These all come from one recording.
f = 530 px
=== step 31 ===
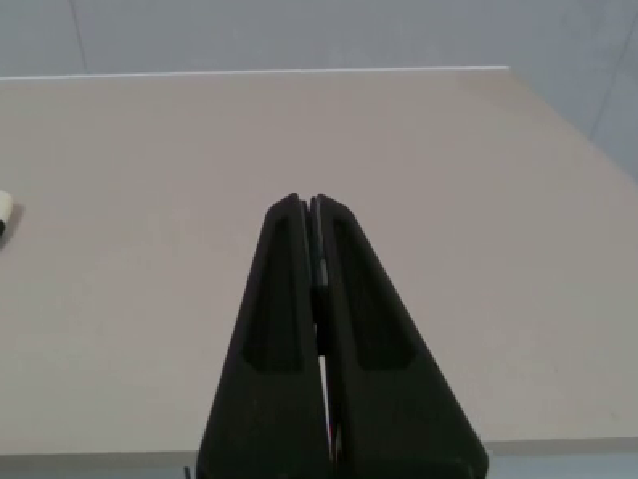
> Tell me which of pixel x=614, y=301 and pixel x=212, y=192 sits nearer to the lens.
Pixel x=614, y=301.
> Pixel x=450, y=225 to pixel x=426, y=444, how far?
About 432 millimetres.
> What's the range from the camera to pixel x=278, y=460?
About 66 millimetres.
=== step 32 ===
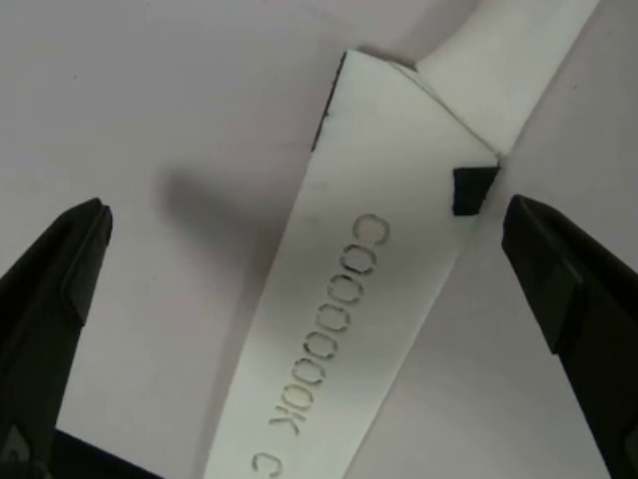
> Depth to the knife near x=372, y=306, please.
About 147 millimetres.
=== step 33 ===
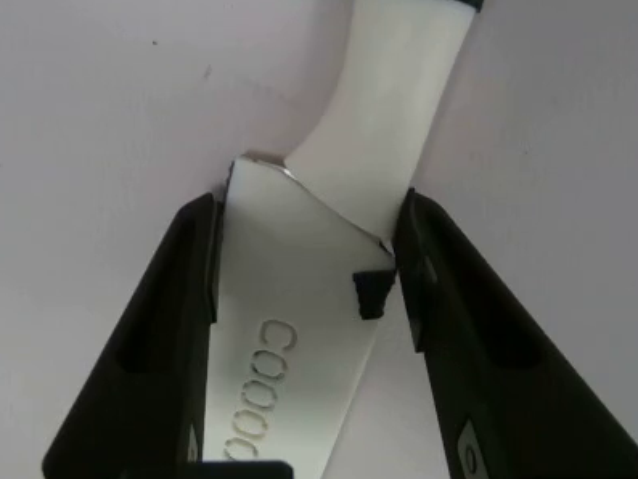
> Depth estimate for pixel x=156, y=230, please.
About 125 millimetres.
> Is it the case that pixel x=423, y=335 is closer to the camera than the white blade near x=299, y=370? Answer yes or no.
Yes.
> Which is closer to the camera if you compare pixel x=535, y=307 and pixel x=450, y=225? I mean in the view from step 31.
Pixel x=535, y=307.
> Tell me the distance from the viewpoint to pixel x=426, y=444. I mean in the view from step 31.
About 69 millimetres.
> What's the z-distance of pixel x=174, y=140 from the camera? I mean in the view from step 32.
About 144 millimetres.
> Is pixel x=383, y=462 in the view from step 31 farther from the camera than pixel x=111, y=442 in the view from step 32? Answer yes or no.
No.
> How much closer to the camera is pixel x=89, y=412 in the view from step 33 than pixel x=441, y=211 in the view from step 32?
64 millimetres.
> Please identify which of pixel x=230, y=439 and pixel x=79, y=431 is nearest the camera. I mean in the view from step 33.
Pixel x=79, y=431.
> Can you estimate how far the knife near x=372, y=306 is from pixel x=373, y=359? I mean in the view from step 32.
About 17 millimetres.
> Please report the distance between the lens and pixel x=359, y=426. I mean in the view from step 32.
About 162 millimetres.
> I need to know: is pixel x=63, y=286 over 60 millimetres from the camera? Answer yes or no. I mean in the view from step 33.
Yes.
